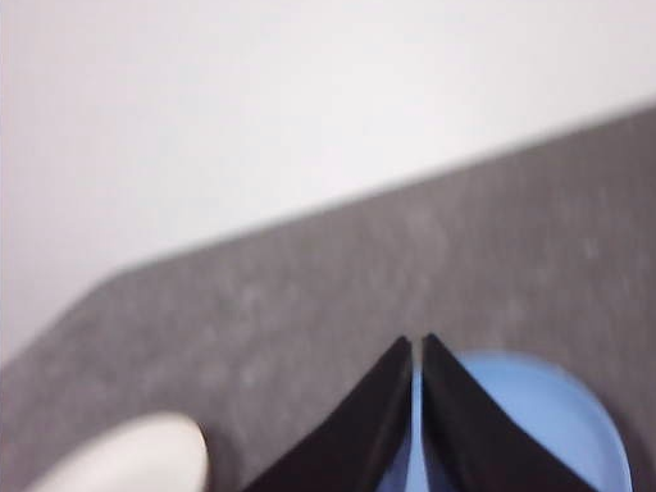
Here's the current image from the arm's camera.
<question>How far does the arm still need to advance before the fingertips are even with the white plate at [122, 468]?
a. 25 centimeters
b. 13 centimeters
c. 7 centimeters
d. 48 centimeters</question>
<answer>a</answer>
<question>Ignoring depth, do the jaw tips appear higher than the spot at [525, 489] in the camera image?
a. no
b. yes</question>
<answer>b</answer>
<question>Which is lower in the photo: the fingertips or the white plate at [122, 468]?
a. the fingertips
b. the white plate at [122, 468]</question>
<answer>b</answer>
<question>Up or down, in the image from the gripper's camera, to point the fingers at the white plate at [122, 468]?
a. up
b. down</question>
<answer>b</answer>
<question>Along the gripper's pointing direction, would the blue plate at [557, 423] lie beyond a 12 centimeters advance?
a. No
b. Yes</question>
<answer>b</answer>
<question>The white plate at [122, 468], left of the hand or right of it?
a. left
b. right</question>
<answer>a</answer>
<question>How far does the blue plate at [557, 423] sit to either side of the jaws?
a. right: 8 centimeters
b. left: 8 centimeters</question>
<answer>a</answer>
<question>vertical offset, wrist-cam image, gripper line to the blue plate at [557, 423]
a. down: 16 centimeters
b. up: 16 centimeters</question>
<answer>a</answer>
